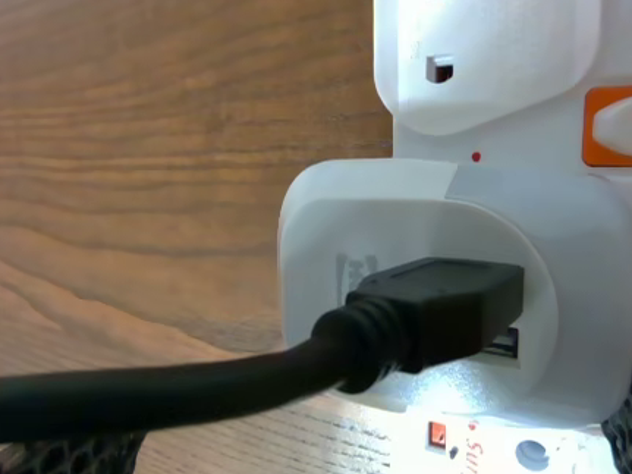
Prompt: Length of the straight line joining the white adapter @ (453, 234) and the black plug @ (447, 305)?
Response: around 2.6 centimetres

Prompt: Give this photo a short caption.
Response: Black cable in a white adapter

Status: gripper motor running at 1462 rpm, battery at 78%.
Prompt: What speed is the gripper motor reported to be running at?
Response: The gripper motor is running at 1462 rpm.

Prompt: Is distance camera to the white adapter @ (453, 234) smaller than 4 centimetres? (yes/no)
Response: no

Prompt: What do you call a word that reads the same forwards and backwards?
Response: A palindrome

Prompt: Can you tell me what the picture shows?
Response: A close-up of a black cable plugged into a white adapter, which sits on a white power strip with an orange switch.

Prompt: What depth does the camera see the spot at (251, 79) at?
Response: around 17.1 centimetres

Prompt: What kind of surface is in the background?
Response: It is a brown surface with a wood grain.

